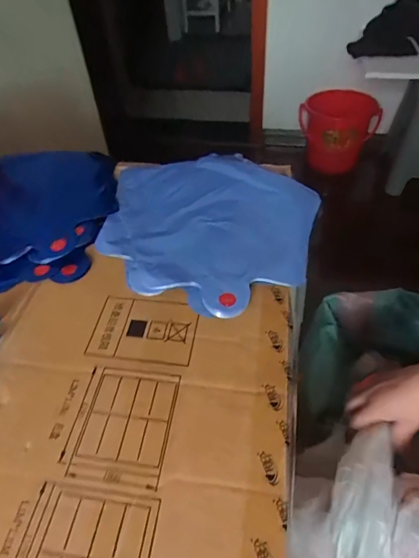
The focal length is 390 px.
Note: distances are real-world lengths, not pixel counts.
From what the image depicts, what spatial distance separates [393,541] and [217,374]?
0.796ft

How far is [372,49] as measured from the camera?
1692mm

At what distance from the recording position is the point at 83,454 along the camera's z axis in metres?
0.278

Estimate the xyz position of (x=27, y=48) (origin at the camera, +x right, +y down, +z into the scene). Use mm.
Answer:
(-496, -628, 1072)

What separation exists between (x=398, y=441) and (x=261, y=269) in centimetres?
28.8

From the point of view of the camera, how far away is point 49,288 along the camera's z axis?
386 mm

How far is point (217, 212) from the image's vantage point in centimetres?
45.4

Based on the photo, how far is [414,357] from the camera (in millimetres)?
794

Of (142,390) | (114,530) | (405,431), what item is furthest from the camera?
(405,431)

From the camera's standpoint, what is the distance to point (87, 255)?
0.417m

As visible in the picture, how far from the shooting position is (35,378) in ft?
1.043

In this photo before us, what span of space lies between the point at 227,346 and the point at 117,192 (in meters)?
0.256

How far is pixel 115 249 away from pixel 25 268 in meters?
0.094

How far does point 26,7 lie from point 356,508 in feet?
4.121

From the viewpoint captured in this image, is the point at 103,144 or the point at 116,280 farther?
the point at 103,144

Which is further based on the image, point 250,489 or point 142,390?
point 142,390

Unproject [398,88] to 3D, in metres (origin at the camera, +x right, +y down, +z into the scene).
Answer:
(0.886, -0.894, 1.847)

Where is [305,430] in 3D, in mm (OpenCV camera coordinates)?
(152, 240, 622)

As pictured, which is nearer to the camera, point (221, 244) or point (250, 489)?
point (250, 489)

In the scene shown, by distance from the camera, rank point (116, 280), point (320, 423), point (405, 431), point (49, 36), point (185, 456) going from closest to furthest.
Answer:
point (185, 456)
point (116, 280)
point (405, 431)
point (320, 423)
point (49, 36)

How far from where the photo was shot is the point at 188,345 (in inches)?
13.23

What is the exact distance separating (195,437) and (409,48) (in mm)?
2039

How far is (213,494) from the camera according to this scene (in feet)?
0.848
